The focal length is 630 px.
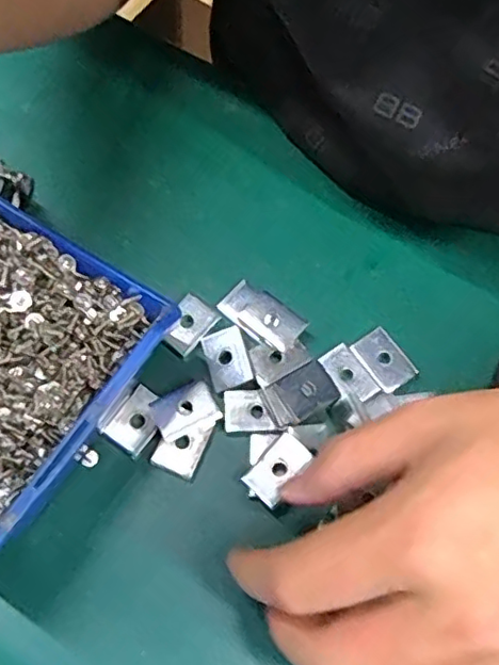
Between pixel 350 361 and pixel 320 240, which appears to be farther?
pixel 320 240

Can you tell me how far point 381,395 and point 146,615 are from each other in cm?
13.7

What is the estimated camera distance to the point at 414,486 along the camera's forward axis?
0.576 feet

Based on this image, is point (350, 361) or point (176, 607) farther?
point (350, 361)

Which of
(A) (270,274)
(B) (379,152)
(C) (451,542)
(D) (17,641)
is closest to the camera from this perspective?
(C) (451,542)

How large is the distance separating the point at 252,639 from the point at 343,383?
0.379ft

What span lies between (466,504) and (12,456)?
15.9 centimetres

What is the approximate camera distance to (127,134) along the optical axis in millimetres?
348

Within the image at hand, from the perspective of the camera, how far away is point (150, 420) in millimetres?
272

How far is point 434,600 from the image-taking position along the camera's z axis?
0.538 feet

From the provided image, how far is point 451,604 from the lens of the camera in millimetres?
163

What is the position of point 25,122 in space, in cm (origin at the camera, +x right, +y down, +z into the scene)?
(-12.1, -11.3, 33.8)

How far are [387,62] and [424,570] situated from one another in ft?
0.61

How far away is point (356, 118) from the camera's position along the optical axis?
276 mm

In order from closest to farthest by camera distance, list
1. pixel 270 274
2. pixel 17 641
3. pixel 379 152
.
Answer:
1. pixel 17 641
2. pixel 379 152
3. pixel 270 274

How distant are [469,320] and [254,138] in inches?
5.98

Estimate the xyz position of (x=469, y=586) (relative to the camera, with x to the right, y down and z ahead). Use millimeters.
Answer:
(57, 66, 162)

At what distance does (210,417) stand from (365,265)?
11.2 centimetres

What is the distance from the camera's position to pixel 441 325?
30.7cm

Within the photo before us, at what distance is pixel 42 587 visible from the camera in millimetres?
247

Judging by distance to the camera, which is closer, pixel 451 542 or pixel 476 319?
pixel 451 542

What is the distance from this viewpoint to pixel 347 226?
0.33m

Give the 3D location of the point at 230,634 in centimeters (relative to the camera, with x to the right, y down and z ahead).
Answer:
(-0.8, 12.2, 24.7)
